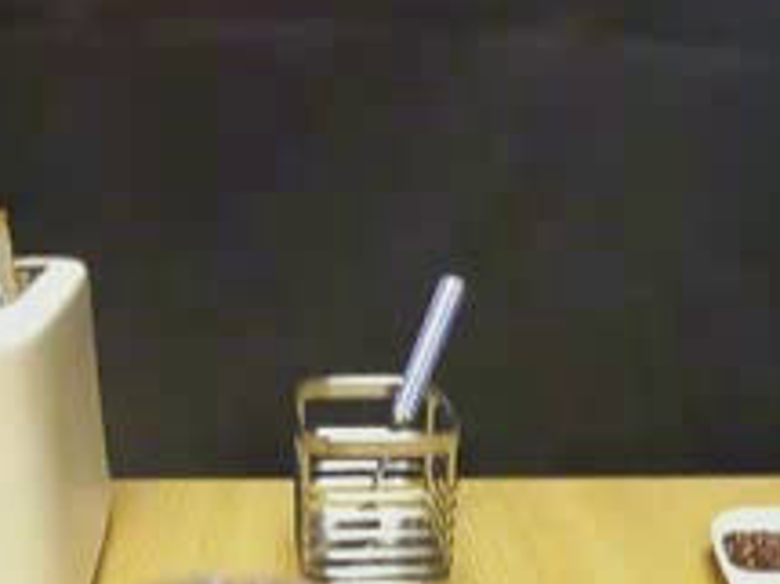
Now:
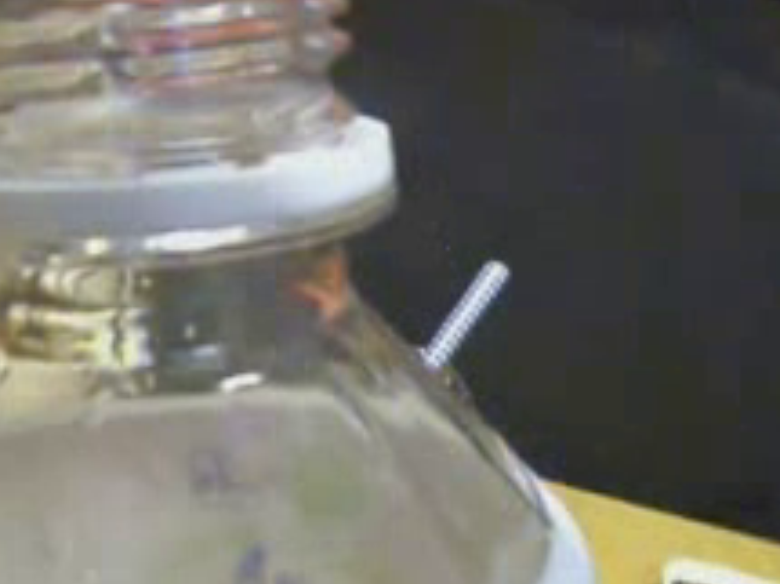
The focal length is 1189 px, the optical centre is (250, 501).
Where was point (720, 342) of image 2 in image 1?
[714, 299]
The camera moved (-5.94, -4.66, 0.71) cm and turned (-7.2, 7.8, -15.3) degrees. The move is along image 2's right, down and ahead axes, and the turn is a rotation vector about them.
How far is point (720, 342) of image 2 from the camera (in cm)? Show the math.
Match in image 1: (714, 299)
Lens distortion: too large to triangulate
Depth ≈ 67.8 cm
